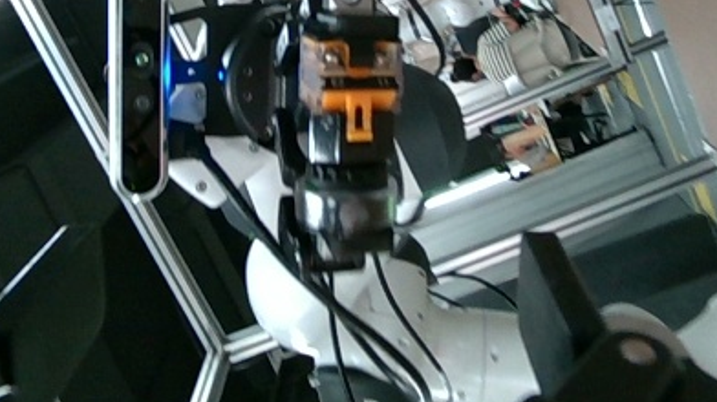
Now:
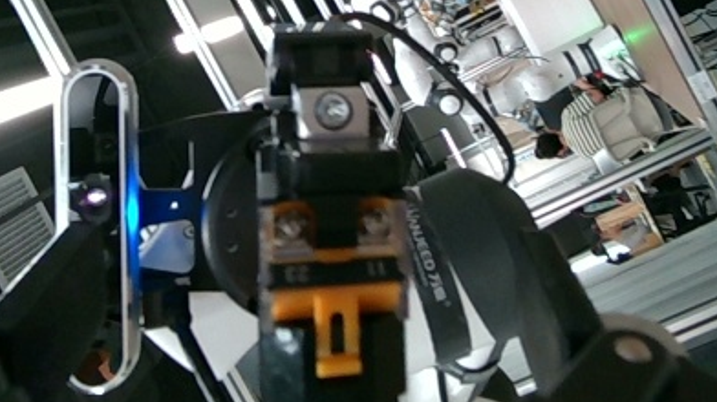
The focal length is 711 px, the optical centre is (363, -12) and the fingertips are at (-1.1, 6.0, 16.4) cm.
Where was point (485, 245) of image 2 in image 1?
[421, 120]
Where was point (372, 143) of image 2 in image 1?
[380, 11]
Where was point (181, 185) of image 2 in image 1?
[202, 56]
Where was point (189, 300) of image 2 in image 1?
[205, 140]
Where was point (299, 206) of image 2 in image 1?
[338, 44]
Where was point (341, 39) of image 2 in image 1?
out of view
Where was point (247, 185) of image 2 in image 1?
[262, 52]
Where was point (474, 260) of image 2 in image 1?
[413, 131]
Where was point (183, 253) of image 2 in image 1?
[195, 109]
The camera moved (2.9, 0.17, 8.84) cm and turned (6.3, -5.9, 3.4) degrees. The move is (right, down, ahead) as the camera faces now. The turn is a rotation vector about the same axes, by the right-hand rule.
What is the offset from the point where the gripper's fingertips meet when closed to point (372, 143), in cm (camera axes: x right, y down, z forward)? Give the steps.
Same point in image 1: (380, 11)
Lens distortion: small
Without the rotation = (380, 11) rotated by (-6.3, 5.9, -3.4) degrees = (458, 87)
Shift in x = 458 - 372 = 86 px
Pixels from centre = 458 - 363 = 95 px
Depth = (focal length * move right - pixels from centre * move ahead) / shift = (711 * 2.9 - 95 * 8.84) / 86 = (2061.9 - 839.8) / 86 = 1222.1 / 86 = 14.2 cm
Right of the camera = (x - centre x) * depth / focal length = (372 - 363) * 14.2 / 711 = 0.2 cm
Down from the camera = (y - centre y) * depth / focal length = (143 - (-12)) * 14.2 / 711 = 3.1 cm
From the fingertips = (right, down, depth) - fingertips = (0.2, 3.1, 14.2) - (-1.1, 6.0, 16.4) = (1.3, -2.9, -2.2) cm
Would the fingertips close on that exact spot? no
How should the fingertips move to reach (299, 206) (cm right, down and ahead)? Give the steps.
Same point in image 1: (338, 44)
Lens distortion: small
Without the rotation = (338, 44) rotated by (-6.3, 5.9, -3.4) degrees = (417, 123)
Shift in x = 417 - 299 = 118 px
Pixels from centre = 417 - 363 = 54 px
Depth = (focal length * move right - pixels from centre * move ahead) / shift = (711 * 2.9 - 54 * 8.84) / 118 = (2061.9 - 477.36) / 118 = 1584.54 / 118 = 13.4 cm
Right of the camera = (x - centre x) * depth / focal length = (299 - 363) * 13.4 / 711 = -1.2 cm
Down from the camera = (y - centre y) * depth / focal length = (206 - (-12)) * 13.4 / 711 = 4.1 cm
From the fingertips = (right, down, depth) - fingertips = (-1.2, 4.1, 13.4) - (-1.1, 6.0, 16.4) = (-0.1, -1.9, -3.0) cm
Would the fingertips close on that exact spot? no
